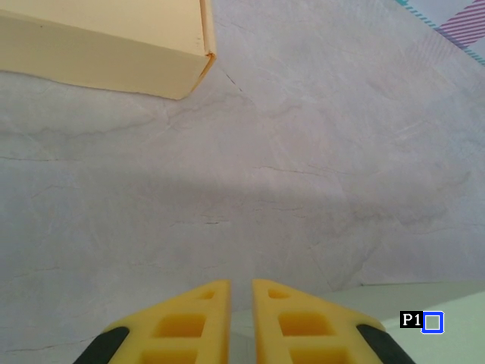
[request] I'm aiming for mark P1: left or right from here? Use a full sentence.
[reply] To reach mark P1, the hand has to go right.
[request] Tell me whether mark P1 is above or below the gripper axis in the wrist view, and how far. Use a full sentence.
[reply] From the hand camera's perspective, mark P1 is offset from the gripper centerline by 2.1 cm down.
